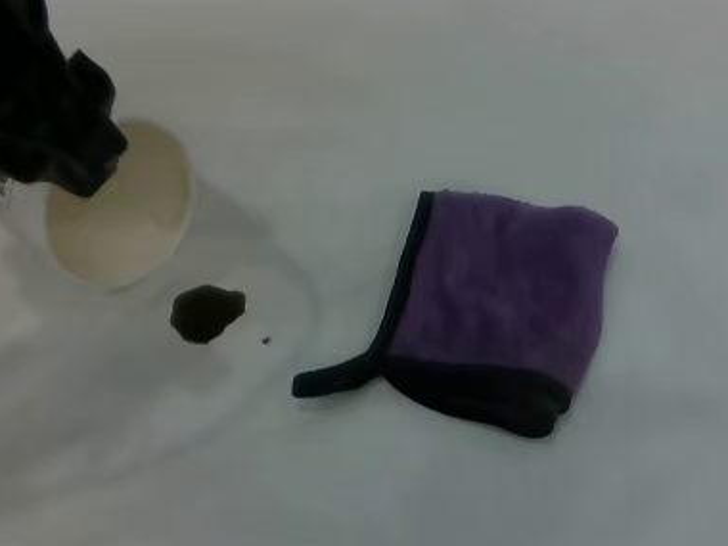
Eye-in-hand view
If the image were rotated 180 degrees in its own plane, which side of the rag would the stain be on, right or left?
right
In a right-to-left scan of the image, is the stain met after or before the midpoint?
after
